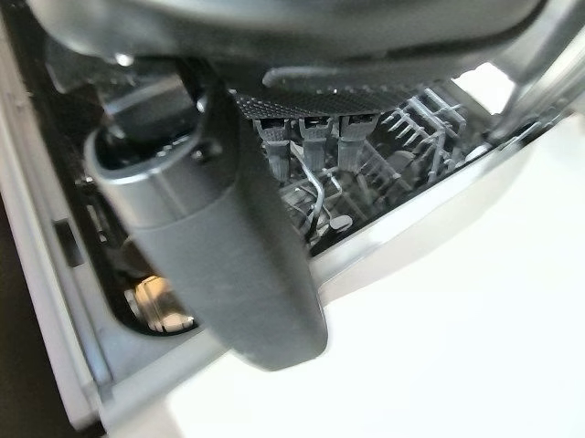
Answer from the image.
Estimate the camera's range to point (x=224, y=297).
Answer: 0.067 m
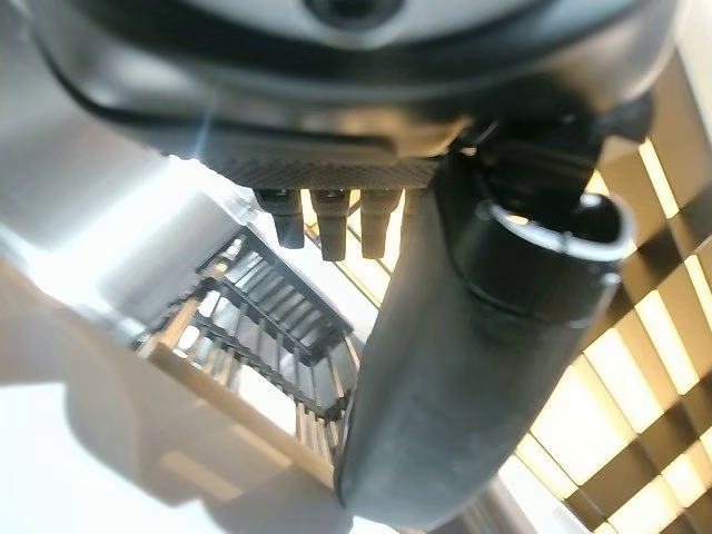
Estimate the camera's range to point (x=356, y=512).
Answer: 0.098 m
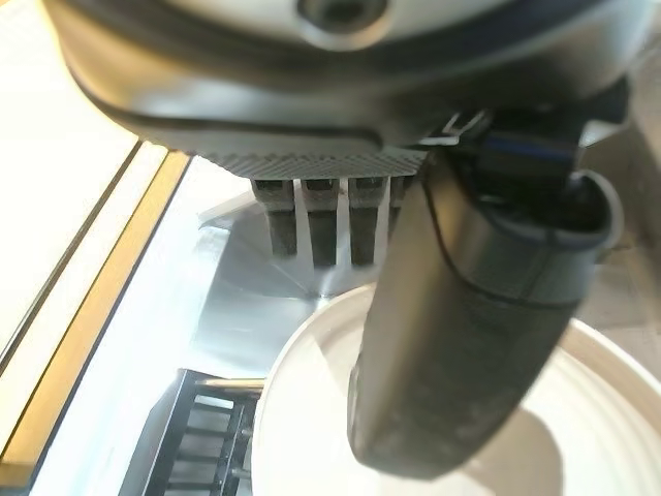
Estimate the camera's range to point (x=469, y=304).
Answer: 0.058 m
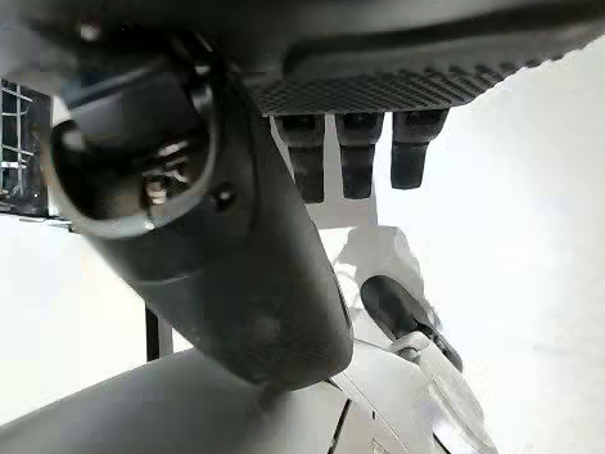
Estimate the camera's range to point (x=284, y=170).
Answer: 0.066 m
